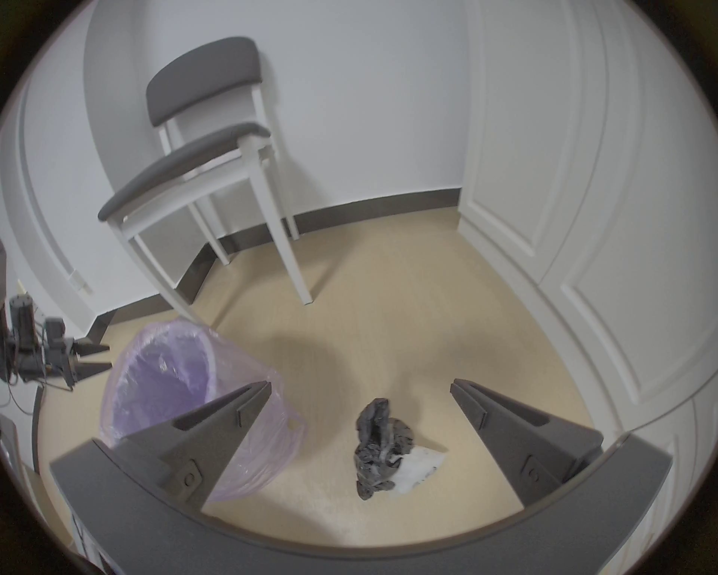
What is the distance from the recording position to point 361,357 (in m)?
0.408

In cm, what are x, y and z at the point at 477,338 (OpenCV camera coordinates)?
(27.6, 11.8, 39.5)

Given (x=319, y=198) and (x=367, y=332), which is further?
(x=319, y=198)

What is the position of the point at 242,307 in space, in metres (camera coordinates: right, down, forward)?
(-0.363, 0.063, 0.551)

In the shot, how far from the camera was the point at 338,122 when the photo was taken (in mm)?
533

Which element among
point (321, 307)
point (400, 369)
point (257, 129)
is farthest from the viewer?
point (321, 307)

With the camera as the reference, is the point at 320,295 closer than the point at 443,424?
No

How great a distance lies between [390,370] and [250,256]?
0.698 metres

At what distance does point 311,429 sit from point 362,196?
30.74 inches

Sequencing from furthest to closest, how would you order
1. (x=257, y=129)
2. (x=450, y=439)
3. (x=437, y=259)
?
(x=437, y=259), (x=450, y=439), (x=257, y=129)

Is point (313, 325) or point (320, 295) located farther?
point (320, 295)

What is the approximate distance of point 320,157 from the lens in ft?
2.003

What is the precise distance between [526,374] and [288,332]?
572mm

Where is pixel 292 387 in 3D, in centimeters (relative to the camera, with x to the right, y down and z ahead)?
(-14.0, 21.3, 37.6)

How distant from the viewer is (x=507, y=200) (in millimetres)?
395

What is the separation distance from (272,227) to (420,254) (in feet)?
1.501

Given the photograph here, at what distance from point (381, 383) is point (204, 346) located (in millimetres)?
316

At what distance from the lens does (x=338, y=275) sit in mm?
597

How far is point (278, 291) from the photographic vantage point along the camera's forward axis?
58.0 centimetres

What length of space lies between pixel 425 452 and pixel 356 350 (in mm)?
247

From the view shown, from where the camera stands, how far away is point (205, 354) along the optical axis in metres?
0.184

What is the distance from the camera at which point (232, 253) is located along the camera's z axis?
30.84 inches

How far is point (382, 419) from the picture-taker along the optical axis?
0.616ft
